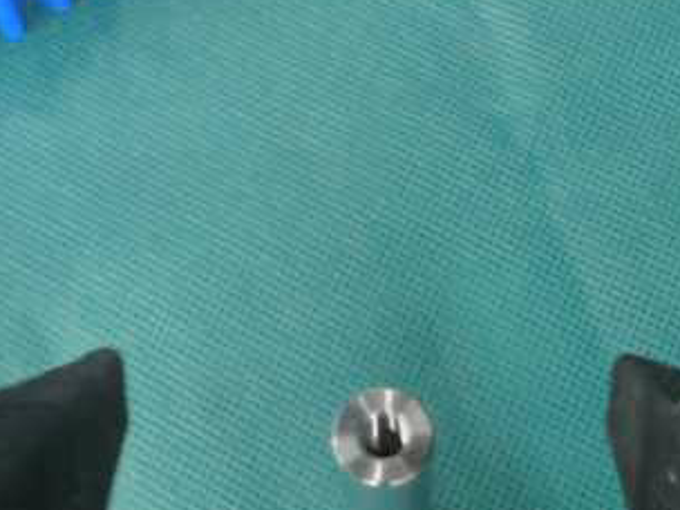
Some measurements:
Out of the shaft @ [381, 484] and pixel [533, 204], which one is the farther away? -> pixel [533, 204]
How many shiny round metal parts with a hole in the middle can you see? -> I can see one shiny round metal part with a hole.
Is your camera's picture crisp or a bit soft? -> The picture is a bit soft and blurry, without much fine detail.
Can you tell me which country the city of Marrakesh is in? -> Marrakesh is in Morocco.
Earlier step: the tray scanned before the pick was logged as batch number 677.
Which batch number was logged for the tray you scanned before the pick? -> Batch number 677
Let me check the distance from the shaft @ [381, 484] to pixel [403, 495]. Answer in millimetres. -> 5 millimetres
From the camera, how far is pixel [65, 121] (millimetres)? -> 242 millimetres
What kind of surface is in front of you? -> A teal, woven-textured surface
